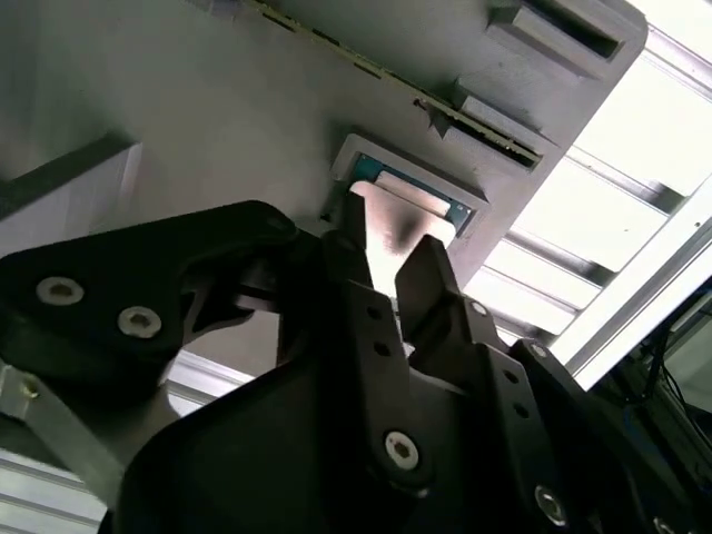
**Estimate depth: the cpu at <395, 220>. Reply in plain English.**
Relative to the camera, the cpu at <395, 220> sits at a depth of 0.161 meters.

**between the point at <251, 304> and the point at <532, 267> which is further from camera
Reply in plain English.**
Of the point at <251, 304> and the point at <532, 267>, the one sitting further away is the point at <532, 267>.

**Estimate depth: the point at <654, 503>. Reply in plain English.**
The range from the camera to the point at <654, 503> is 0.081 meters.

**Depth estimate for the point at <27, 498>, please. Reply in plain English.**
The point at <27, 498> sits 0.295 meters from the camera.

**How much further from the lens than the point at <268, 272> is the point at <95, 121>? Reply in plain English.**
How much farther the point at <95, 121> is than the point at <268, 272> from the camera: 0.051 meters.

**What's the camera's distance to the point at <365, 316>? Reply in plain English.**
The point at <365, 316> is at a depth of 0.091 meters.

